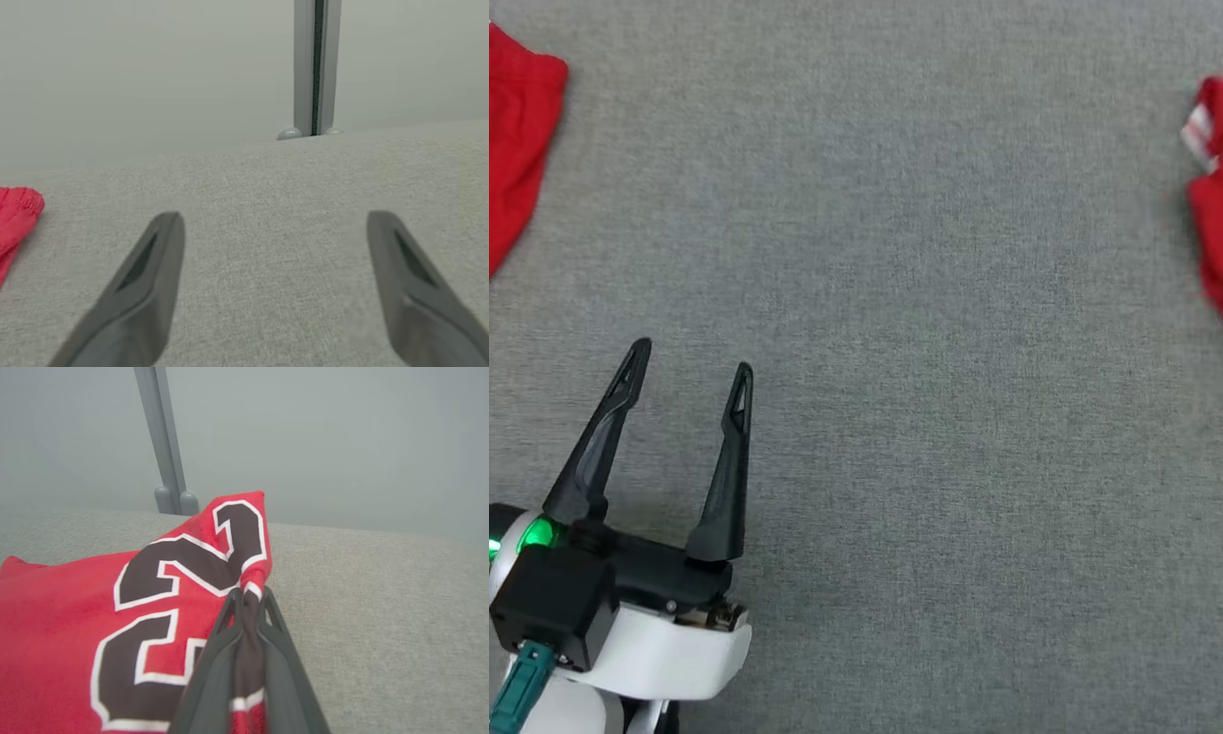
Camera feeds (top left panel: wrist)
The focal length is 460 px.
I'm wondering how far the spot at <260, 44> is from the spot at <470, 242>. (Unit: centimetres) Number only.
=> 48.8
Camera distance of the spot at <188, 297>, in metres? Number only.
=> 0.218
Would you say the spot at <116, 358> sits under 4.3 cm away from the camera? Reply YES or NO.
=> NO
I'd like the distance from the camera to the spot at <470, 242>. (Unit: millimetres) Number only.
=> 236
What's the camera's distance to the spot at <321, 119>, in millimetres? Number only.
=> 728
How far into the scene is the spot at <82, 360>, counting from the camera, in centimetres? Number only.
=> 6.8
